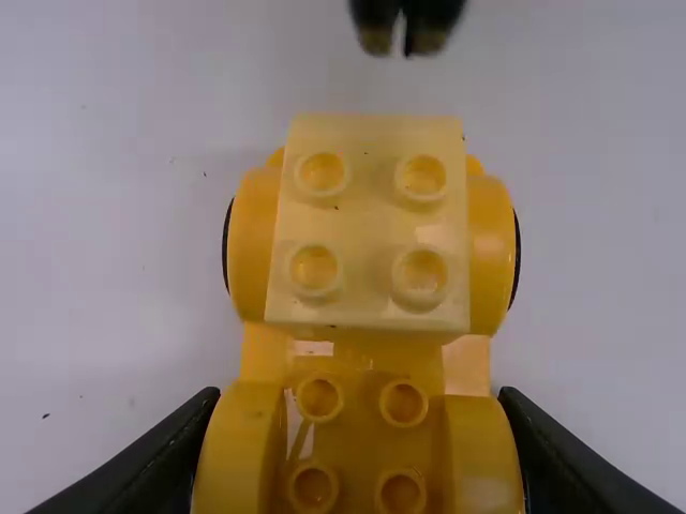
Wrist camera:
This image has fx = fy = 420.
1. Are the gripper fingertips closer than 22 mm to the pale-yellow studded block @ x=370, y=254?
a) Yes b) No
b
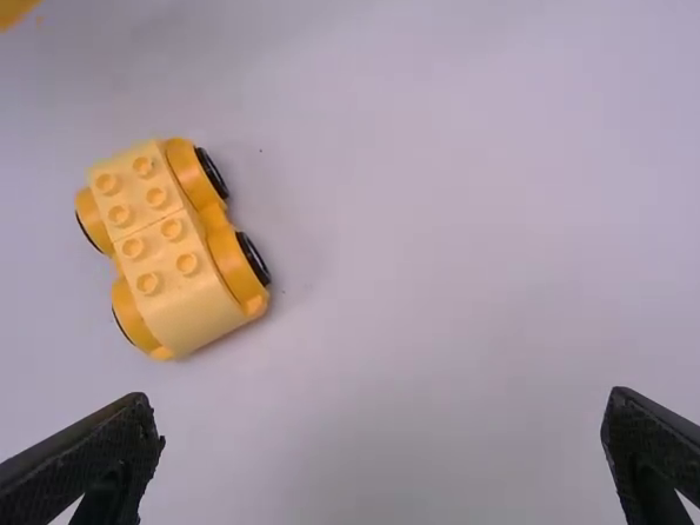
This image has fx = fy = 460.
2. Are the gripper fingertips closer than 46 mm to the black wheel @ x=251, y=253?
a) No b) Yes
a
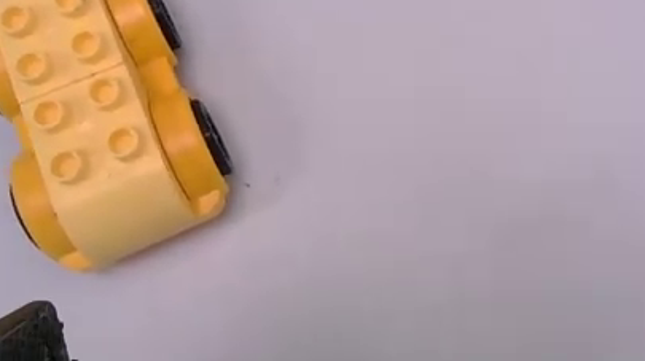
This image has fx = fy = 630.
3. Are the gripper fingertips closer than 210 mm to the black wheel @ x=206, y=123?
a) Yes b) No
a
